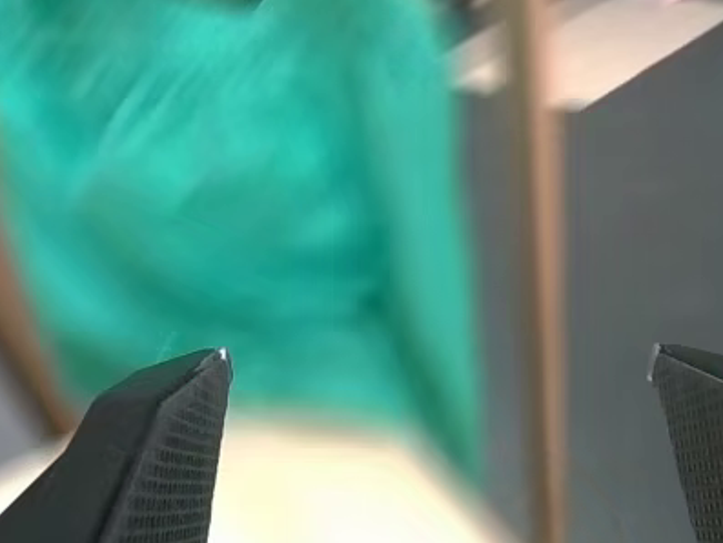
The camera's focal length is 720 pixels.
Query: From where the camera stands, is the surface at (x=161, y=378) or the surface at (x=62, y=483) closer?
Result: The surface at (x=62, y=483).
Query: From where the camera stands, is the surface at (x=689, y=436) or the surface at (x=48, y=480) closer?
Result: The surface at (x=48, y=480).
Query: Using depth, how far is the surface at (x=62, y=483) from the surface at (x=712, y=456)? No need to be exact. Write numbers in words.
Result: Seven centimetres.
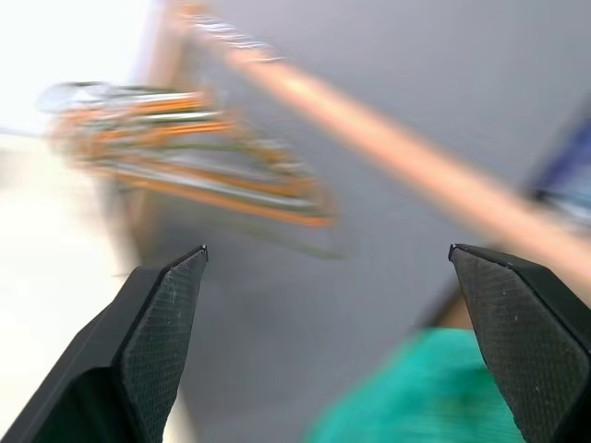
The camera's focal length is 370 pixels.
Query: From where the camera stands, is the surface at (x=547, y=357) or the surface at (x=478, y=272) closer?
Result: The surface at (x=547, y=357).
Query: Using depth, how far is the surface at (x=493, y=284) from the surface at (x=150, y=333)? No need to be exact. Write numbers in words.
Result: Eight centimetres.
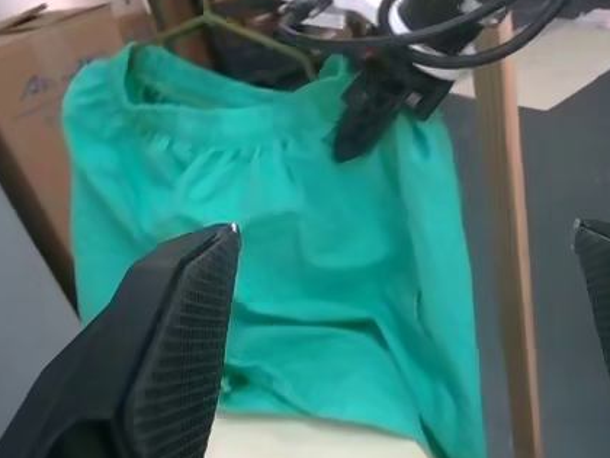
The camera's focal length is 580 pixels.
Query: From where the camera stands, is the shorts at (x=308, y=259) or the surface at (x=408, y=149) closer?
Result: The surface at (x=408, y=149).
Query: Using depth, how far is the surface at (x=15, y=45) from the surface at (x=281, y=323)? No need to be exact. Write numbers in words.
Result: Eighty-nine centimetres.
